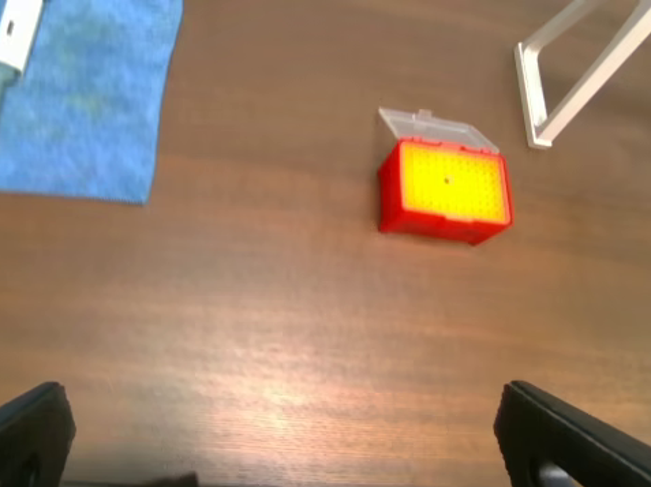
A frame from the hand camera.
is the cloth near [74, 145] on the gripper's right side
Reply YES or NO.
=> NO
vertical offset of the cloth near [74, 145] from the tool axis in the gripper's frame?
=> It's 3.4 cm down.
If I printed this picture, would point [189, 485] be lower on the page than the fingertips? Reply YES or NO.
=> YES.
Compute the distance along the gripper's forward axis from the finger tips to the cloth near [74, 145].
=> Looks like 36.5 cm.
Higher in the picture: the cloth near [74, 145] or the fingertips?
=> In the picture, the cloth near [74, 145] appears higher than the fingertips.
